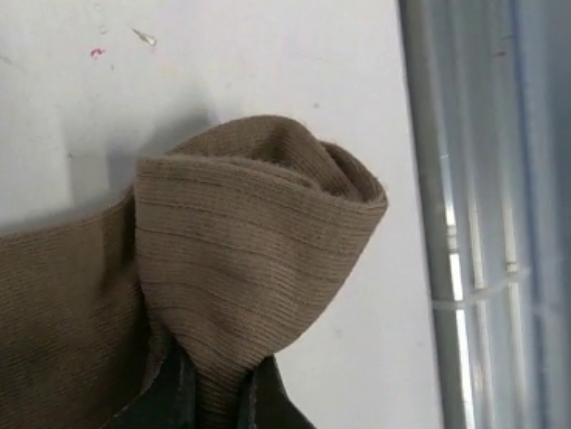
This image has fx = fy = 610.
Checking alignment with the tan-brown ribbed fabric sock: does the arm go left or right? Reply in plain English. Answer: The tan-brown ribbed fabric sock is positioned to the gripper's left.
